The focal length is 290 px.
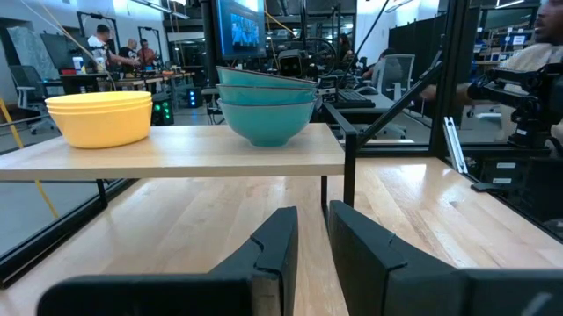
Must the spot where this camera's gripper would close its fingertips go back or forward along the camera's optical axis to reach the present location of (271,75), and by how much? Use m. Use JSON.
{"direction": "forward", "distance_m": 0.174}

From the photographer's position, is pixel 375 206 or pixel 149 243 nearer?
pixel 149 243

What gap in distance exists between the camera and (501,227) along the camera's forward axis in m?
0.438

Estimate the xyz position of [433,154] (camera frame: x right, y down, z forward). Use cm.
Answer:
(40.4, -2.0, 76.7)

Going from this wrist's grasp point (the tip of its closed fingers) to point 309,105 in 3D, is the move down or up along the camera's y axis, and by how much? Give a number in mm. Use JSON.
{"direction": "up", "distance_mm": 80}

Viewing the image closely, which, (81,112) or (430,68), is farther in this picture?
(430,68)

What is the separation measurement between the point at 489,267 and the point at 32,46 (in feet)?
15.902

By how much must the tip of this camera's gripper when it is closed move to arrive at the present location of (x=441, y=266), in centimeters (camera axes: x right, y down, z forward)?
(2.3, 0.3, -5.1)

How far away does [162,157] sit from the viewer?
31.8 cm

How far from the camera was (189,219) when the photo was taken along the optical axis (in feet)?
1.595

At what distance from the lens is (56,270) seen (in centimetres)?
37.0

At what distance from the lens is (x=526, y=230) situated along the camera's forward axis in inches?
16.85

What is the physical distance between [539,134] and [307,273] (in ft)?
2.591

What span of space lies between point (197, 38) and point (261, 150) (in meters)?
4.540

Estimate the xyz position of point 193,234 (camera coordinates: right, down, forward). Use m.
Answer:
(-0.141, 0.115, 0.442)

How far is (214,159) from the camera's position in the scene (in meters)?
0.311

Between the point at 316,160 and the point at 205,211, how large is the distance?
0.960 ft

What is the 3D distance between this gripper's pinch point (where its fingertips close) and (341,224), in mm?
24

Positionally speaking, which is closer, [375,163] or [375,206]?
[375,206]

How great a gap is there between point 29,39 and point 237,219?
14.908 ft

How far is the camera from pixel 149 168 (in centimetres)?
29.0

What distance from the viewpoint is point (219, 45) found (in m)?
1.132

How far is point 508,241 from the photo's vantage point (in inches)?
15.91

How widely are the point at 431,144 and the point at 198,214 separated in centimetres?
62.6

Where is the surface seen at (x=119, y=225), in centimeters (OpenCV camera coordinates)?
(-27.7, 10.7, 47.6)

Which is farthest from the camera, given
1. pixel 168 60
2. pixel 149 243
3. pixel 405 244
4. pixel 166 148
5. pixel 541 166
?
pixel 168 60

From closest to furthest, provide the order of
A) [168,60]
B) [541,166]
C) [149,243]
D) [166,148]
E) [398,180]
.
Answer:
[166,148] → [149,243] → [398,180] → [541,166] → [168,60]
